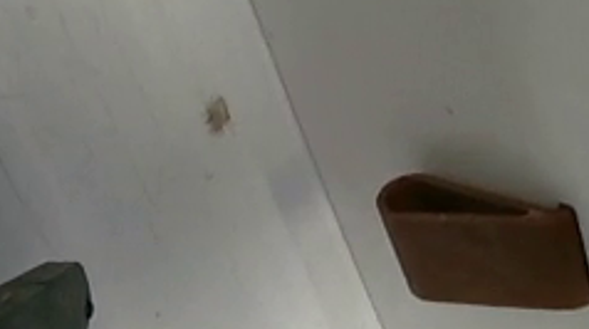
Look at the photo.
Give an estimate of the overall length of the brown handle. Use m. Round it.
~0.03 m
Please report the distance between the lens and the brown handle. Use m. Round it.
~0.15 m
